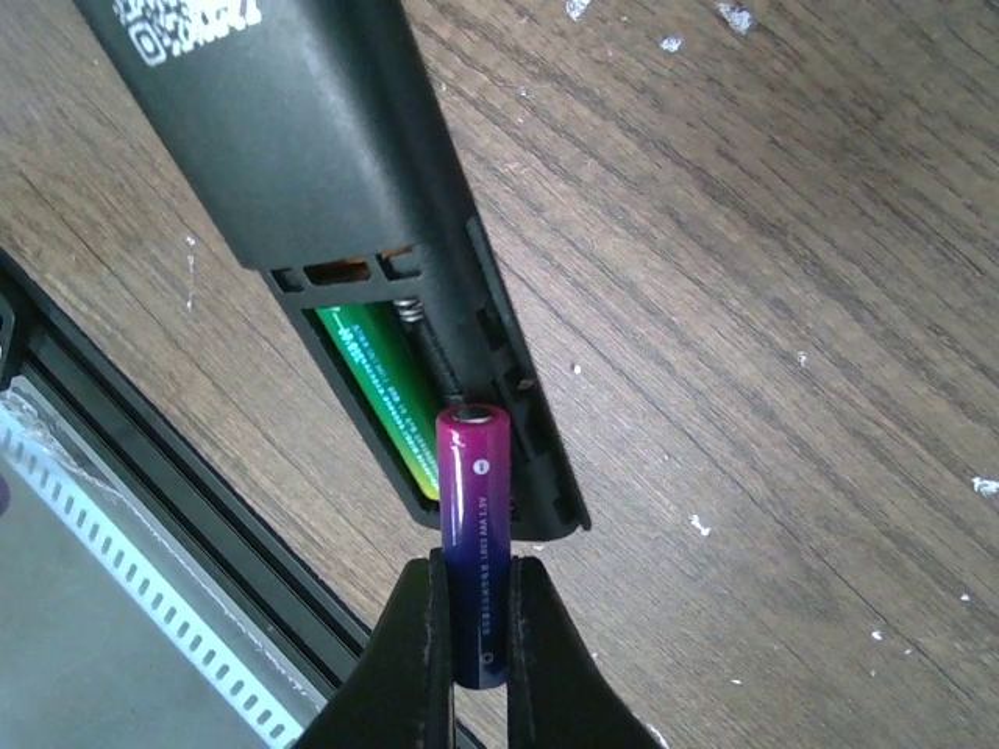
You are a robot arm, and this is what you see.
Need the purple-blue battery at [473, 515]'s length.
42 mm
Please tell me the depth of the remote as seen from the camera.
67 mm
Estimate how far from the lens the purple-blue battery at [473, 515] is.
83 mm
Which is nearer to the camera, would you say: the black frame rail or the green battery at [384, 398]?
The green battery
